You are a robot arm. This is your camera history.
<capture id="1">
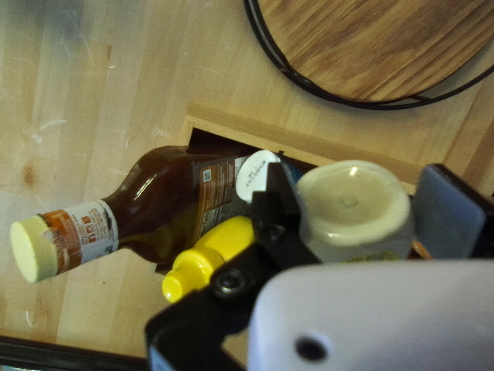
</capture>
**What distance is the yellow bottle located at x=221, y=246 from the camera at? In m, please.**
0.261 metres

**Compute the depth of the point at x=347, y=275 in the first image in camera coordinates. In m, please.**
0.093 metres

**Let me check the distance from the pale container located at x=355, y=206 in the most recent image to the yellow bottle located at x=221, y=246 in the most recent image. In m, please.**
0.123 metres

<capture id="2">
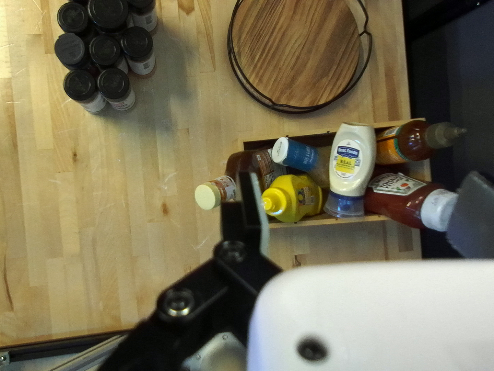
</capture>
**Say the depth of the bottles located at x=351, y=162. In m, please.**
0.531 metres

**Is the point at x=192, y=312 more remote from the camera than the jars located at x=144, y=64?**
nope

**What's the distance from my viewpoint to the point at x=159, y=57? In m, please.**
0.602 metres

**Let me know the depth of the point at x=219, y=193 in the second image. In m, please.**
0.459 metres

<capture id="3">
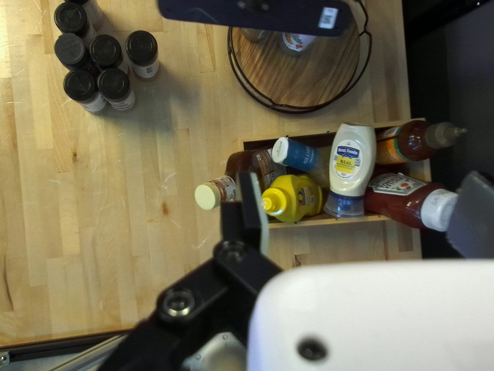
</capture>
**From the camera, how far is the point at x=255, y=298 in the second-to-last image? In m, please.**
0.096 metres

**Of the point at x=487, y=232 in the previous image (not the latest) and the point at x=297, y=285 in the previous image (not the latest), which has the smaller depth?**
the point at x=297, y=285 in the previous image (not the latest)

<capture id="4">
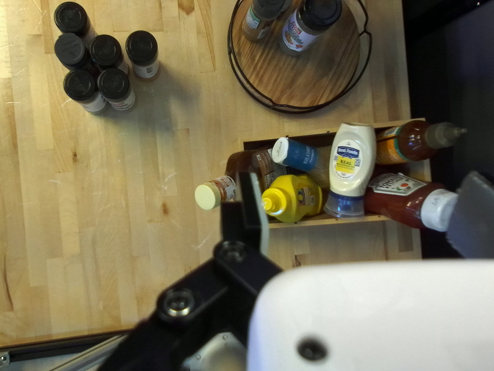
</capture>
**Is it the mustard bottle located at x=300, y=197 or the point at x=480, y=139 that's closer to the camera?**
the mustard bottle located at x=300, y=197

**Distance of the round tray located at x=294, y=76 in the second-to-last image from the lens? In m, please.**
0.624 metres

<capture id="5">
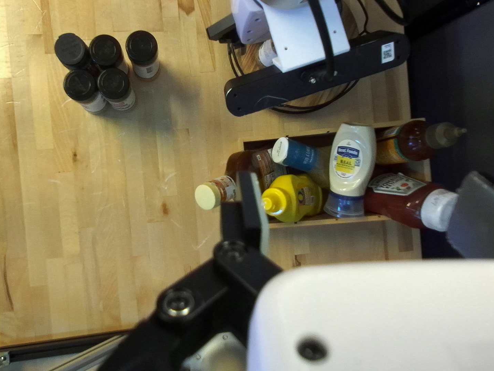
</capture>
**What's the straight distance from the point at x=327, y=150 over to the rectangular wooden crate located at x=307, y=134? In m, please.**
0.040 metres

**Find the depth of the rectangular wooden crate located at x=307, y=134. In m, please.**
0.566 metres

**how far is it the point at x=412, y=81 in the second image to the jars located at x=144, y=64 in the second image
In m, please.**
0.682 metres

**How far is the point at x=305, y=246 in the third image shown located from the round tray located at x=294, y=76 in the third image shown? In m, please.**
0.298 metres

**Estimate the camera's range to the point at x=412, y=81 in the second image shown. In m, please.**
0.917 metres

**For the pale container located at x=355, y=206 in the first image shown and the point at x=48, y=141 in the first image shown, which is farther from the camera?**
the point at x=48, y=141 in the first image shown

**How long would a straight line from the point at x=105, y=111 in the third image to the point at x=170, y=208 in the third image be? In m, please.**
0.198 metres

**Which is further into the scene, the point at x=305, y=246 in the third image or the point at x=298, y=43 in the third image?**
the point at x=305, y=246 in the third image

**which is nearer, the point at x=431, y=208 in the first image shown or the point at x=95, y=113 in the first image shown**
the point at x=431, y=208 in the first image shown

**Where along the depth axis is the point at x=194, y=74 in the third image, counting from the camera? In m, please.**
0.615 metres

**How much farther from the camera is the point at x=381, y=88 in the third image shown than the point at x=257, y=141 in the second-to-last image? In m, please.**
0.113 metres

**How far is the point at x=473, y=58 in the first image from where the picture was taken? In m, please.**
0.352 metres

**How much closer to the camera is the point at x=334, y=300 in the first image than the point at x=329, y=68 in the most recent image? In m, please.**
0.257 metres

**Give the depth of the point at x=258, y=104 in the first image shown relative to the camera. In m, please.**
0.335 metres

